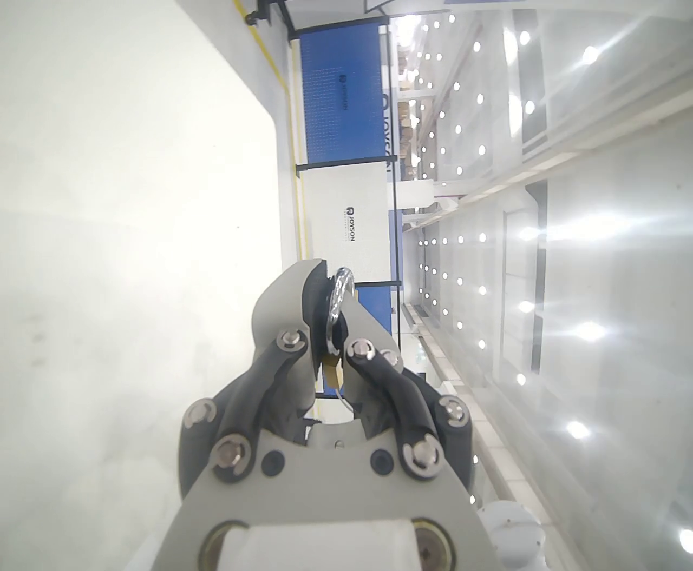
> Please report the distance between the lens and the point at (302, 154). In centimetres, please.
302.7 centimetres.
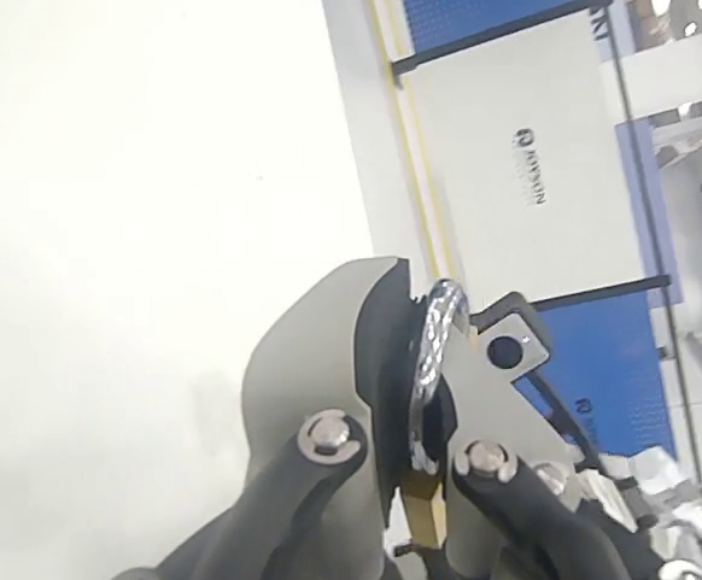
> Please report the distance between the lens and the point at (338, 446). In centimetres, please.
9.0 centimetres.
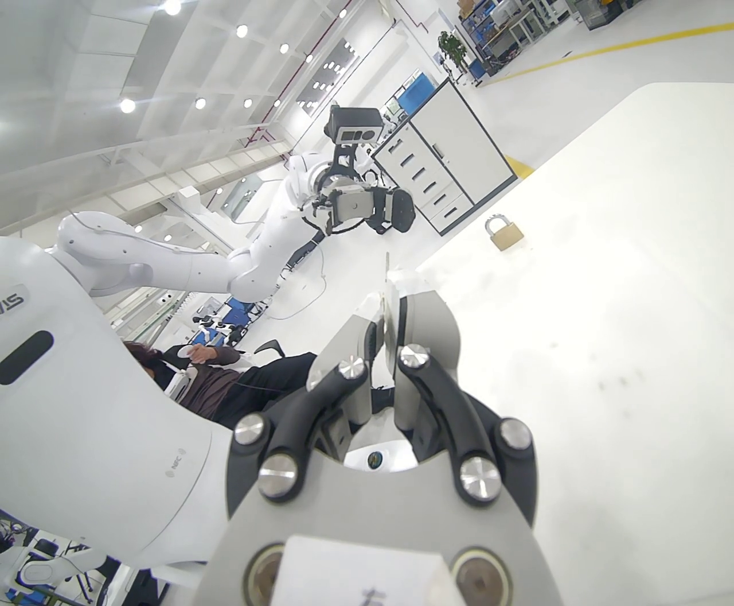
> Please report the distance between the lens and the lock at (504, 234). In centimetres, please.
46.3 centimetres.
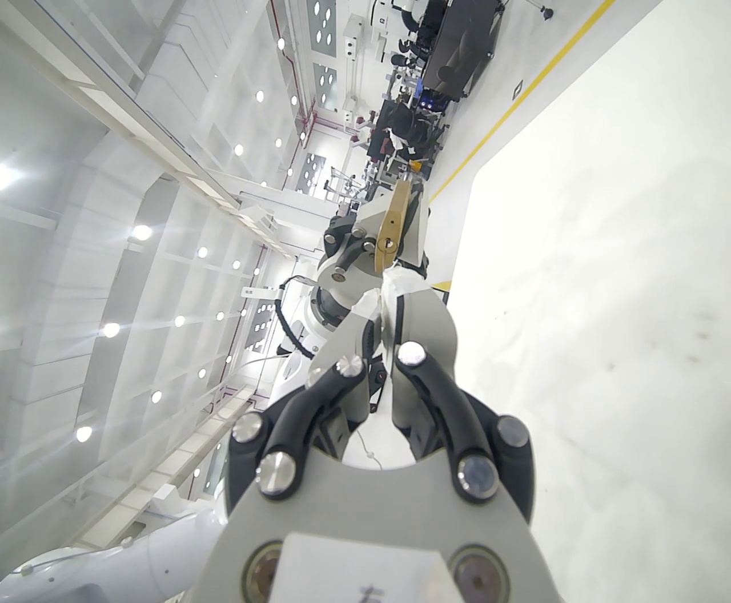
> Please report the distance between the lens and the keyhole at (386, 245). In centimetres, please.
16.2 centimetres.
